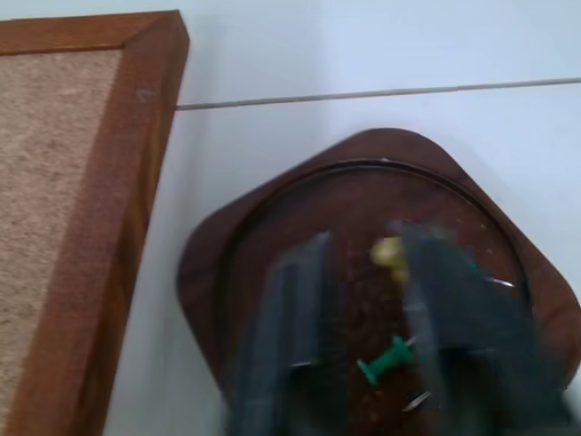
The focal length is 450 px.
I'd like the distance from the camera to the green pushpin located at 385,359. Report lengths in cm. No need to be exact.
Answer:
12
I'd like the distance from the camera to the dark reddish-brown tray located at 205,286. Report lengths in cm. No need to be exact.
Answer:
13
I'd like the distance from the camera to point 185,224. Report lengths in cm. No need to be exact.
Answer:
14
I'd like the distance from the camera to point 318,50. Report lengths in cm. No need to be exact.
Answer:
18
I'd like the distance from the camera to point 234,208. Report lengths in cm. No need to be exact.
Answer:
14
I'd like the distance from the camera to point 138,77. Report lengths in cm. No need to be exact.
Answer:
16
